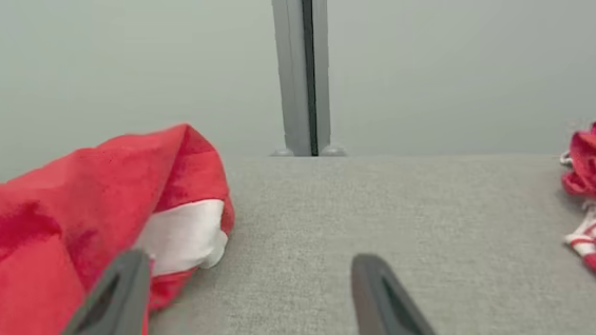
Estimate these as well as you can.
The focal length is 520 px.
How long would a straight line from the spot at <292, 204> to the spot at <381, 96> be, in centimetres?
38.0 cm
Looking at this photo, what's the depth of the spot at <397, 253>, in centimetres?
29.0 cm
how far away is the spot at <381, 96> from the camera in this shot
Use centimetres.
69.5 cm
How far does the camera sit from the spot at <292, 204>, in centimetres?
35.0 cm
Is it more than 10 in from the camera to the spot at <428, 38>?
yep
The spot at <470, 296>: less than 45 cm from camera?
yep
